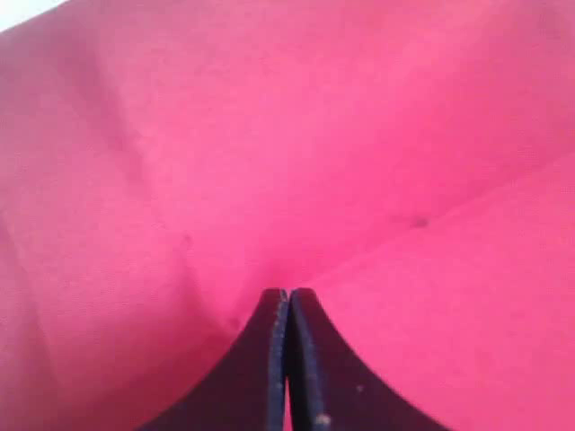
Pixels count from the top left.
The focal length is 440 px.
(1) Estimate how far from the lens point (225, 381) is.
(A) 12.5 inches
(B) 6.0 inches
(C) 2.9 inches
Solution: C
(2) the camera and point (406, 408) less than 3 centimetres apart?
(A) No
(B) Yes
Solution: A
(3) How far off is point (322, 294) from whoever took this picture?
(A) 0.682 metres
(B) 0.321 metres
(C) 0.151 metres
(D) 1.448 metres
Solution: C
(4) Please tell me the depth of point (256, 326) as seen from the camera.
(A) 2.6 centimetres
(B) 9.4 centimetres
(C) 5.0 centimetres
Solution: B
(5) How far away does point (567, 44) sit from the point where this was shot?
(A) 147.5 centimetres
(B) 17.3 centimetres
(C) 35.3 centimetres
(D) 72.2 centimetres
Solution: B
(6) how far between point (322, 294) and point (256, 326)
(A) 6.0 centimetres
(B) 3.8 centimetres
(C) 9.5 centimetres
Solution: A
